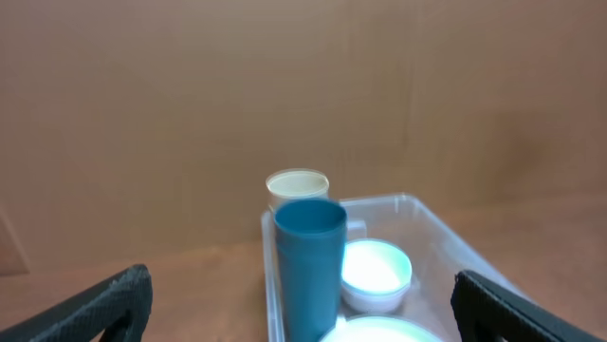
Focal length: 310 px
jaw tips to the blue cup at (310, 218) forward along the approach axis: 27 cm
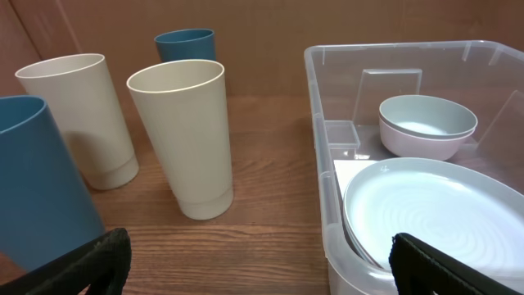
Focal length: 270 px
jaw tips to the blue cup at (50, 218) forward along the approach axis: 10 cm
